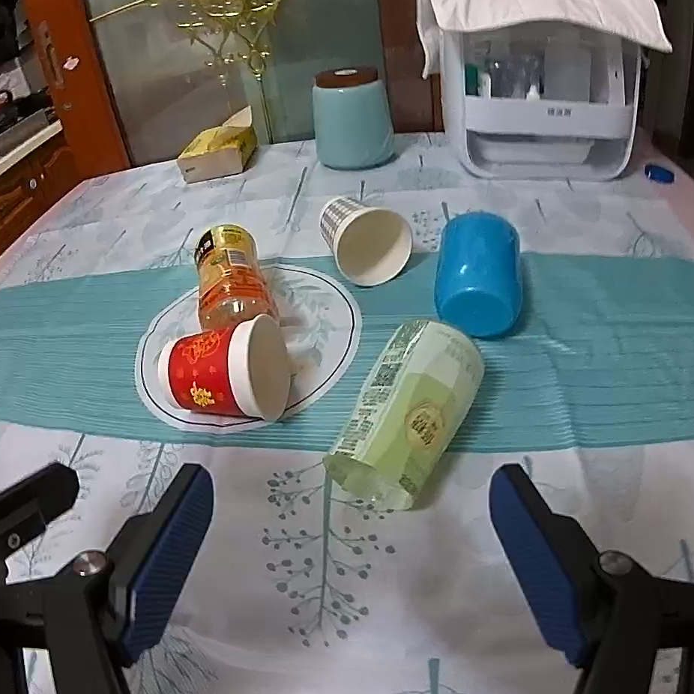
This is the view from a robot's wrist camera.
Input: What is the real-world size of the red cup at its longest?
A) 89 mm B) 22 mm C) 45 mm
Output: A) 89 mm
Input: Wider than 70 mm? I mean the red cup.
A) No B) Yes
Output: A) No
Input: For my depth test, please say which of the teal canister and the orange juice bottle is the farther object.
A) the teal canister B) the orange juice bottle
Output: A) the teal canister
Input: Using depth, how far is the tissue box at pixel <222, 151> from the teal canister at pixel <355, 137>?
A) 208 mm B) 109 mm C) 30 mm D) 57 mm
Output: A) 208 mm
